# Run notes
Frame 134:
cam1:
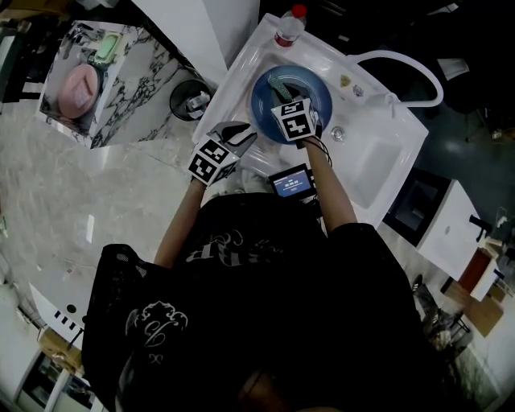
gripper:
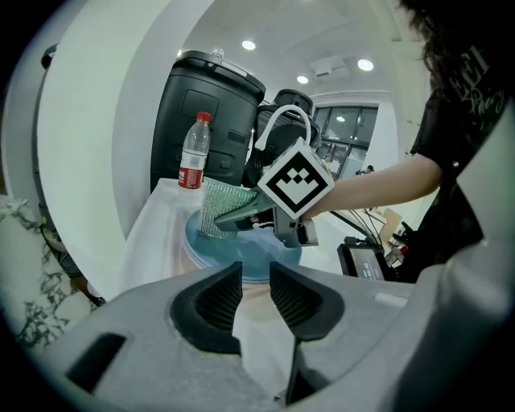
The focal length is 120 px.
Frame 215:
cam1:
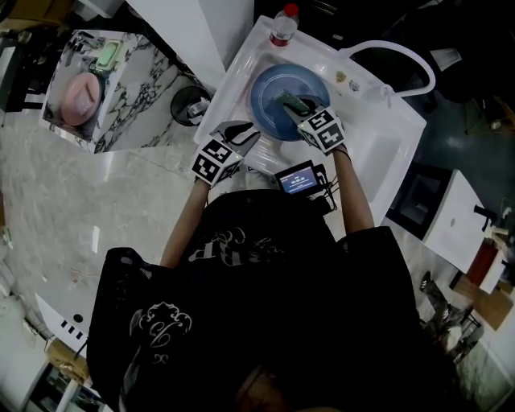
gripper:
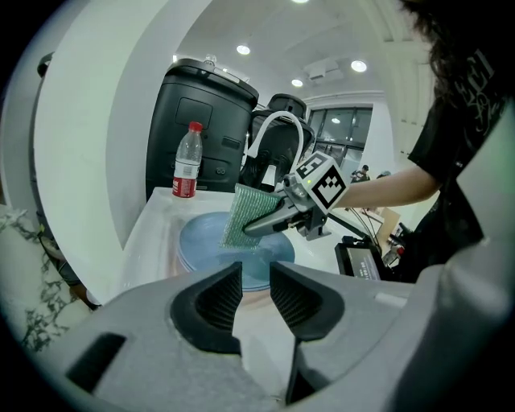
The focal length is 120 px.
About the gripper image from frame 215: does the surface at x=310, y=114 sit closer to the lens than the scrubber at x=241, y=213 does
no
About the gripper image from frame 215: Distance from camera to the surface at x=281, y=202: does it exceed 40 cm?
no
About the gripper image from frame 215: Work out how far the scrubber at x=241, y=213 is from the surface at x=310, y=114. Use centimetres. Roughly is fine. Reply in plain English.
Straight-line distance, the scrubber at x=241, y=213 to the surface at x=310, y=114: 786 cm.
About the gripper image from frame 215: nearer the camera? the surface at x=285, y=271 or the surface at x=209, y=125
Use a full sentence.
Between the surface at x=285, y=271 and the surface at x=209, y=125, the one closer to the camera is the surface at x=285, y=271.
